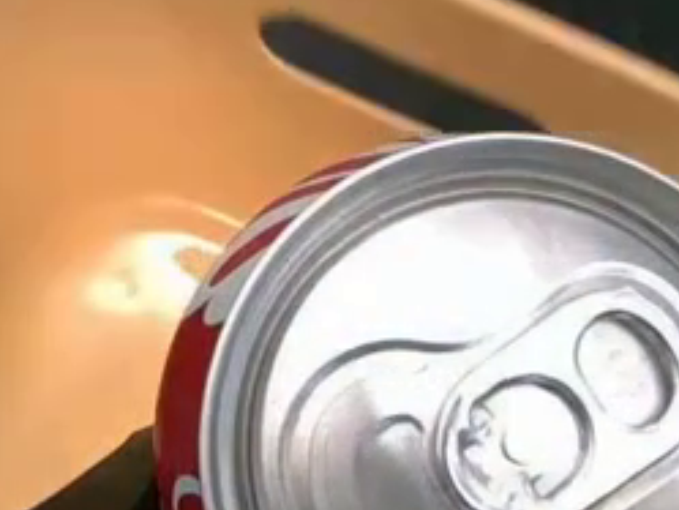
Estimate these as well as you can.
Question: Based on this photo, what's the distance between the red can seen at (497, 465) and the spot at pixel (644, 47)?
Answer: about 244 millimeters

Question: Based on this photo, what's the distance between the spot at pixel (358, 467) and the spot at pixel (309, 214)?
Answer: about 22 millimeters

Question: Based on this photo, what's the distance between the spot at pixel (429, 167) and the spot at pixel (606, 432)?
Answer: about 28 millimeters

